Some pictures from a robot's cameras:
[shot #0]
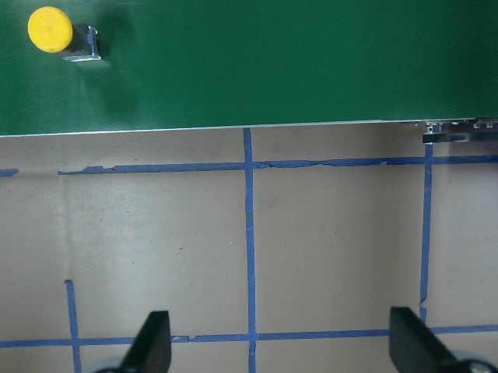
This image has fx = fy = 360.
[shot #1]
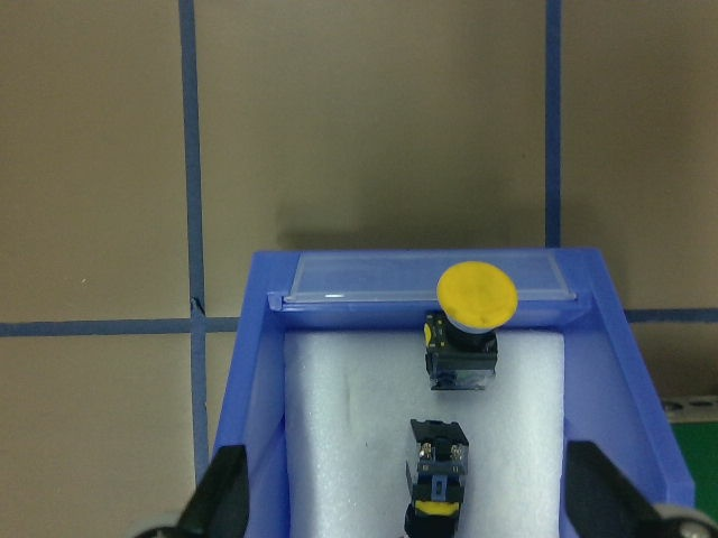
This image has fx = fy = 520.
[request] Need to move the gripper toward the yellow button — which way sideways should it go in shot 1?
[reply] Right.
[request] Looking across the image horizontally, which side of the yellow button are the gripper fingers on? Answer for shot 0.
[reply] Right.
